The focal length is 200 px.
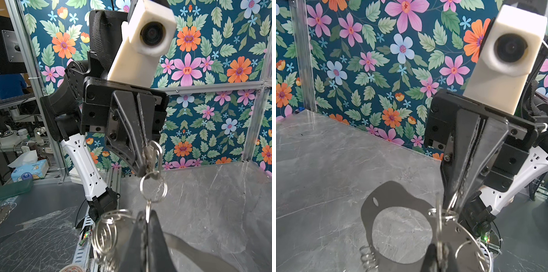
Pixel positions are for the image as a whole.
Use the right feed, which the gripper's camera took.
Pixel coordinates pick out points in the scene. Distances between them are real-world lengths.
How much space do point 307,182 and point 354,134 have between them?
25.5cm

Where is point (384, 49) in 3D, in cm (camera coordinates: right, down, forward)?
(-9.1, -28.4, 71.9)

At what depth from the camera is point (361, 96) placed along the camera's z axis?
0.852m

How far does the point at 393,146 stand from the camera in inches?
32.08

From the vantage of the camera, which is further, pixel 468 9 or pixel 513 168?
pixel 468 9

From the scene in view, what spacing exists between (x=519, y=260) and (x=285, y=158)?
0.776m

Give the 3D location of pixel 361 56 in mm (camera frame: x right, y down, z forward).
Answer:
(-179, -271, 765)

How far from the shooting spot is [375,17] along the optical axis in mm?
677

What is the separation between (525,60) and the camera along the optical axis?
11.8 centimetres

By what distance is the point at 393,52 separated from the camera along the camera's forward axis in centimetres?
71.2

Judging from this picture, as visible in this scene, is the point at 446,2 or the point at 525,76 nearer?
the point at 525,76

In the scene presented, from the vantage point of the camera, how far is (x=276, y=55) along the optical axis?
748mm

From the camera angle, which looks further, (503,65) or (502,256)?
(502,256)

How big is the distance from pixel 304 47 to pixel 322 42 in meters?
0.073

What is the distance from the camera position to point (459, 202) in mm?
120

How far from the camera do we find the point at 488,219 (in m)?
0.469

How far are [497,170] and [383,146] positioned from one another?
0.652m

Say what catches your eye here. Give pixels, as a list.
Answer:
- split ring (450, 216)
